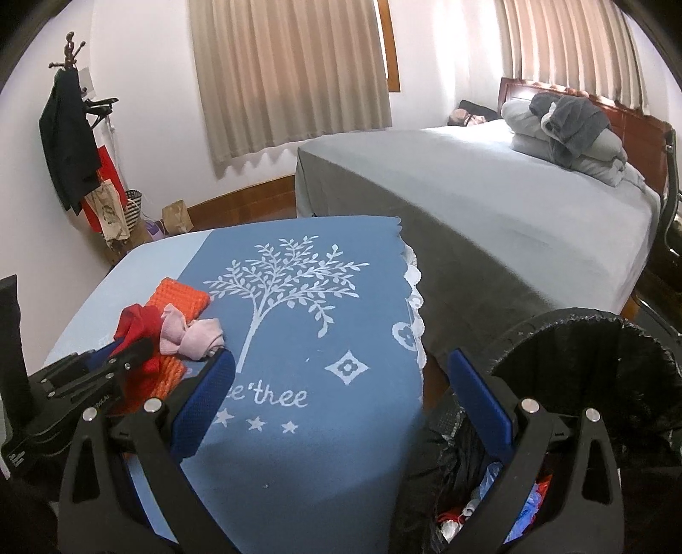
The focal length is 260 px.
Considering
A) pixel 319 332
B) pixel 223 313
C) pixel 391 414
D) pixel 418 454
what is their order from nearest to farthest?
pixel 418 454, pixel 391 414, pixel 319 332, pixel 223 313

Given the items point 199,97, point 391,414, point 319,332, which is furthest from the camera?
point 199,97

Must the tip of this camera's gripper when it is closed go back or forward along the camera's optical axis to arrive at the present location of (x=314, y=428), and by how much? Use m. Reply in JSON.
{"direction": "forward", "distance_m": 0.033}

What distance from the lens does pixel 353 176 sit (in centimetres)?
89.5

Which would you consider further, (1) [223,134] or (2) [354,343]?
(1) [223,134]

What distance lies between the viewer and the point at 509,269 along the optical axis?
14.89 inches

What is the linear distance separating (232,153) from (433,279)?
180.8cm

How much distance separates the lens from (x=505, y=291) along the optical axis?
1.292 feet

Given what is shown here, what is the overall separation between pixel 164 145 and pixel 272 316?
81.71 inches

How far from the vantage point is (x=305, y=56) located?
143.7cm

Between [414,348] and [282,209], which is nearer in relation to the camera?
[414,348]

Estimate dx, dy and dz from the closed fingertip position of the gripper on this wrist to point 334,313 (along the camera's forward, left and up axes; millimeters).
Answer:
(121, 8, 4)

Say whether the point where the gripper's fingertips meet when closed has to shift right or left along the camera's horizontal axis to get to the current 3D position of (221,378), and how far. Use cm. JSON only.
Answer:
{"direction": "left", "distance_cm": 5.2}

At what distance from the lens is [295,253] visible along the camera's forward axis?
1.125 ft

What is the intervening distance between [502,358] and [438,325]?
1.611 feet

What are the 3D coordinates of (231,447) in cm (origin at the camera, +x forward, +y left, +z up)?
(15.1, 8.2, -12.3)

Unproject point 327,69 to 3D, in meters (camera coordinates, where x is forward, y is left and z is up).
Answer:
(1.554, 0.111, 1.641)

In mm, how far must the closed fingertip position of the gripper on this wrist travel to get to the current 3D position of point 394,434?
79

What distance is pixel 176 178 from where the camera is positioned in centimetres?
166.3

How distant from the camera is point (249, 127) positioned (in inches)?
63.78

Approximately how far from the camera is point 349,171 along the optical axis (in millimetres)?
919

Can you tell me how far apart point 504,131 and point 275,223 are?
2.133 metres

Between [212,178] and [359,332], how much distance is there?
207.9 centimetres

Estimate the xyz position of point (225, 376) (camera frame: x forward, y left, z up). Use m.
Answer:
(0.099, 0.050, -0.042)

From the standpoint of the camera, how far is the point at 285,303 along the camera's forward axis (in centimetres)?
27.0

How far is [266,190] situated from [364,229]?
1898 millimetres

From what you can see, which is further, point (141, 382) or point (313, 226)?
point (313, 226)
